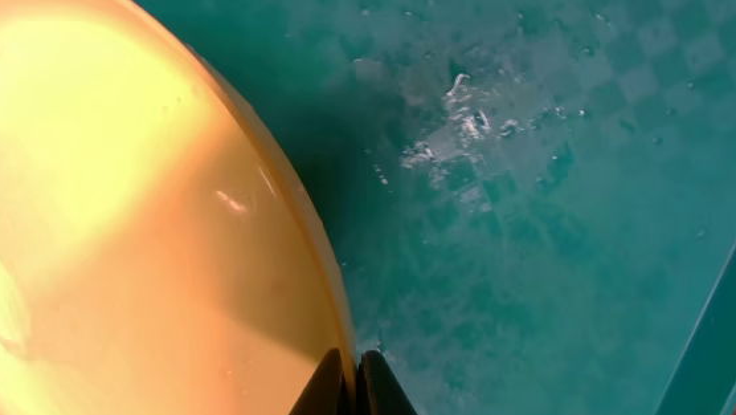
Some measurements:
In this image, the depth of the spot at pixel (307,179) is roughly 18 cm.
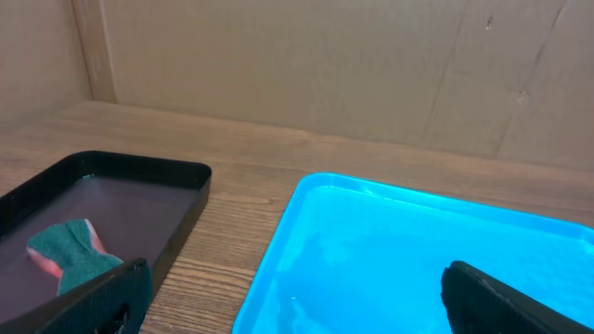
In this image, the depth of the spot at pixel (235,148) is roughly 53 cm.
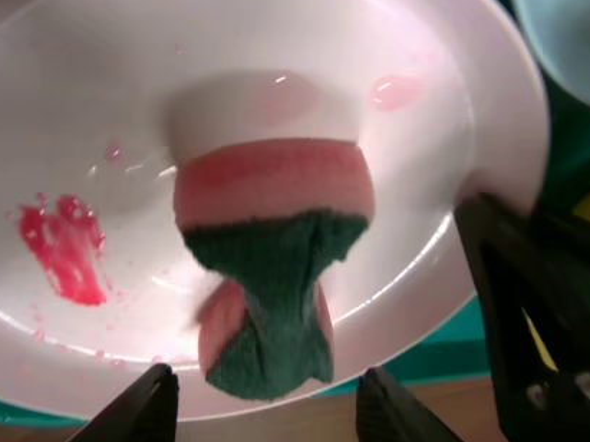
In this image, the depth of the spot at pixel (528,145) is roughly 13 cm.
